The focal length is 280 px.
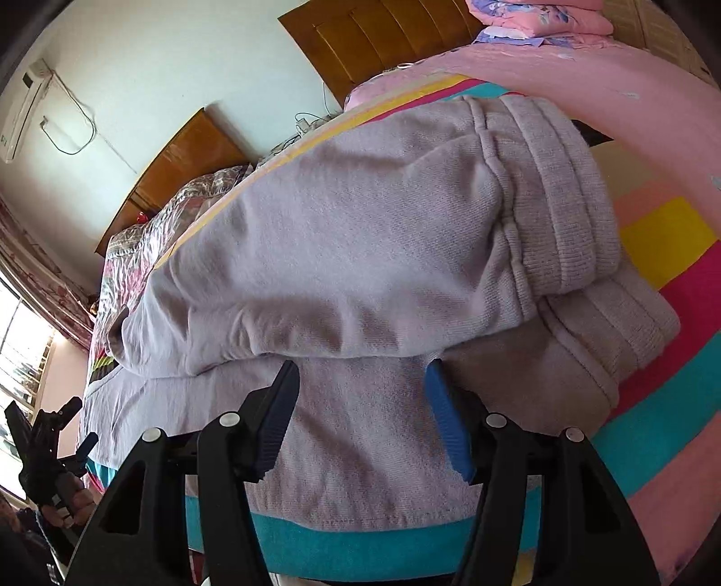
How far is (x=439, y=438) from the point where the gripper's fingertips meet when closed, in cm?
4.6

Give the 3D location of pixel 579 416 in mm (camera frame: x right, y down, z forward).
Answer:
(83, 45, 75)

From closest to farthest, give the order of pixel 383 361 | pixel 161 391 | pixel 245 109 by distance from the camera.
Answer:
pixel 383 361 < pixel 161 391 < pixel 245 109

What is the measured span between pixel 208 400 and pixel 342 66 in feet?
4.766

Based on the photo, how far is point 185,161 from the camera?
125.1 cm

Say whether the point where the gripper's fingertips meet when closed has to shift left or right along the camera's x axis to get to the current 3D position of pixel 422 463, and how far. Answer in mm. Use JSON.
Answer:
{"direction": "right", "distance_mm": 24}

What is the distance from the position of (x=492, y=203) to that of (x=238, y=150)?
65.58 inches

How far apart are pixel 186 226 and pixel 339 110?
40.05 inches

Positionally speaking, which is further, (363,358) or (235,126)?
(235,126)

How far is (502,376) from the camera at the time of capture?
10.2cm

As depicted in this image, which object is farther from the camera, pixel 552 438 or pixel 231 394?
pixel 231 394

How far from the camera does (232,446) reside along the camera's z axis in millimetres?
63

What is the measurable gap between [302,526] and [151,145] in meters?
1.936

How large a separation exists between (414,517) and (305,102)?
1665mm

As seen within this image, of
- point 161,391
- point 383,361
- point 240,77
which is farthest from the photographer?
point 240,77

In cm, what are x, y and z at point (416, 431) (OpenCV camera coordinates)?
(2.3, 5.7, 11.0)

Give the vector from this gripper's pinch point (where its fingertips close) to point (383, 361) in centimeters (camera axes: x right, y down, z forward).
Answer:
(1.0, -0.5, 0.8)

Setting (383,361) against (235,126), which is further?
(235,126)

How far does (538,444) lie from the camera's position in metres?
0.061

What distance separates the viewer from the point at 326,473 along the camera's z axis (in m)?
0.116

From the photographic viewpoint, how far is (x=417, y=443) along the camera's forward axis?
0.106m

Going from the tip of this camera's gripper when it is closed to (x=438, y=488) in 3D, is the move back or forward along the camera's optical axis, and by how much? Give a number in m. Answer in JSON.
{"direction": "back", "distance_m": 0.038}

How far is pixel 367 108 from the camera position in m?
0.389

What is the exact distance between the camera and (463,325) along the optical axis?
10.8 centimetres

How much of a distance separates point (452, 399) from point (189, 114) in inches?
70.41

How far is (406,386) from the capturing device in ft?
0.408

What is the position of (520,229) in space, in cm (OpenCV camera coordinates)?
(6.3, -2.7, 9.5)
